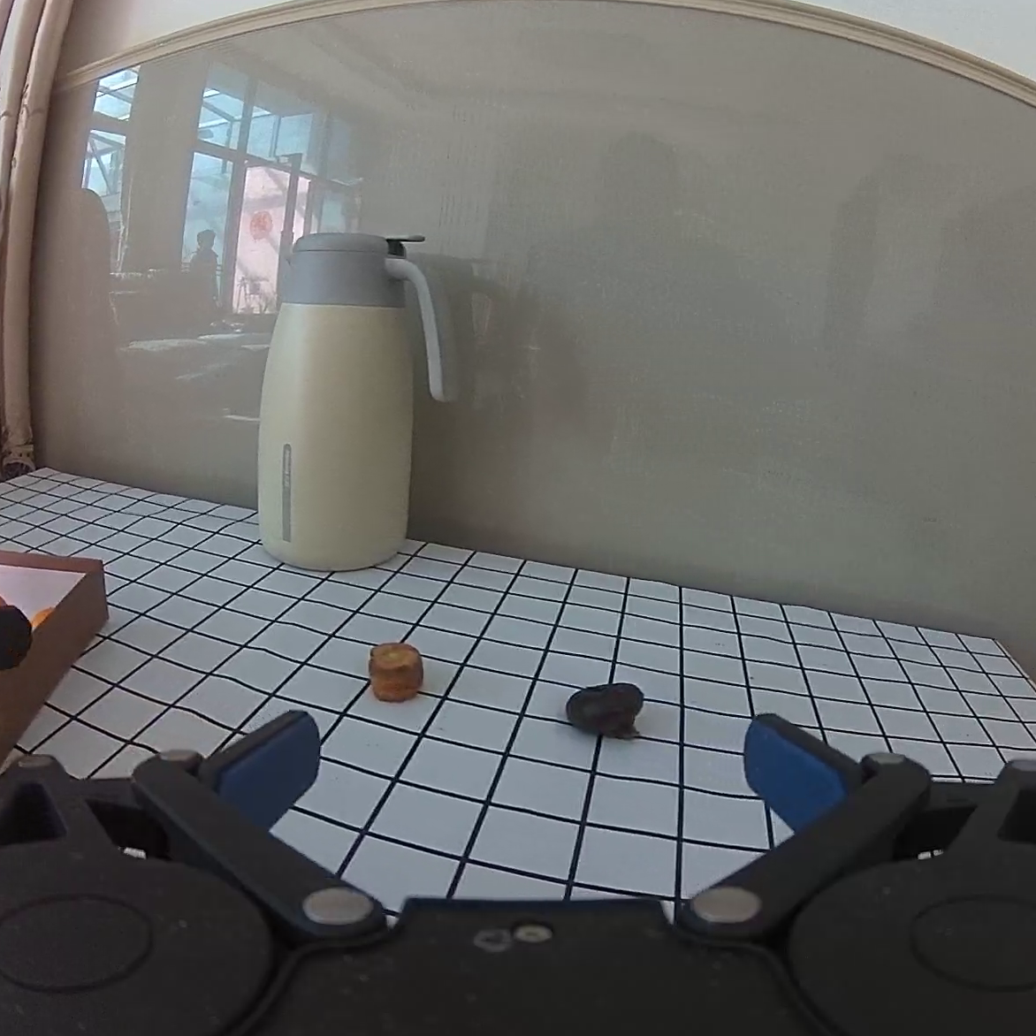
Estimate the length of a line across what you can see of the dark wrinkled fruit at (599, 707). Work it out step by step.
Real size ≈ 4.0 cm
Edges: (567, 703), (639, 712)
Size in pixels = √((639 − 567)² + (712 − 703)²) = 73 px
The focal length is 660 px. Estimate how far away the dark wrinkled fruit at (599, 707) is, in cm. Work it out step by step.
Distance from the camera = focal length × real size ÷ size in pixels = 660 × 4.0 ÷ 73 = 36.2 cm
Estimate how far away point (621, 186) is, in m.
0.500
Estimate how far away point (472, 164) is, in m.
0.517
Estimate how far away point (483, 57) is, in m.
0.477
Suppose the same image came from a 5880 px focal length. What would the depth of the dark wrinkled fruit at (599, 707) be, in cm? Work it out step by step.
Distance from the camera = focal length × real size ÷ size in pixels = 5880 × 4.0 ÷ 73 = 322.2 cm
